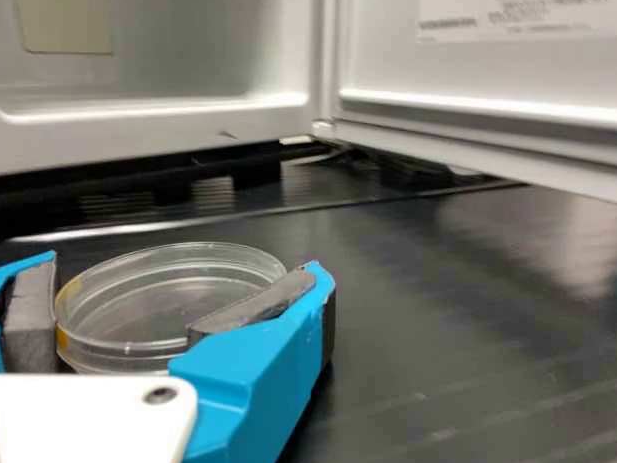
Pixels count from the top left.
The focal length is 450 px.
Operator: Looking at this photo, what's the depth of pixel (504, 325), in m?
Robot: 0.213 m
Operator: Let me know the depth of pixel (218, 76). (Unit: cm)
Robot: 56.9 cm
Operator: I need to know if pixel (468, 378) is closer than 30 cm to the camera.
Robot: yes
